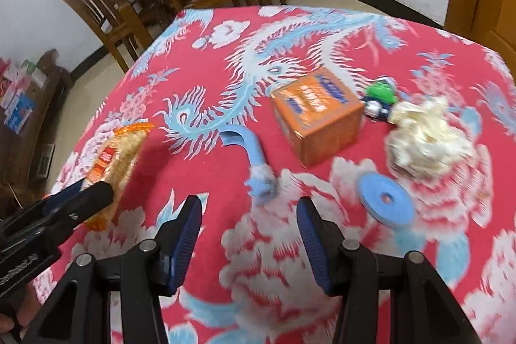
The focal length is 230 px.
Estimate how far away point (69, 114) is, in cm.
162.7
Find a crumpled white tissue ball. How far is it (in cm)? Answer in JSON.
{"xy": [427, 138], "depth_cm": 10.8}
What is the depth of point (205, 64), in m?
0.274
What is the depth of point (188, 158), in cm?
20.0
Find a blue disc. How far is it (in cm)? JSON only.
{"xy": [386, 198], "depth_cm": 13.3}
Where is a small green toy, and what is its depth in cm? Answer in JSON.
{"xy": [382, 97], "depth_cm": 16.2}
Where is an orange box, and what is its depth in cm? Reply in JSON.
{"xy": [319, 111], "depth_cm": 13.4}
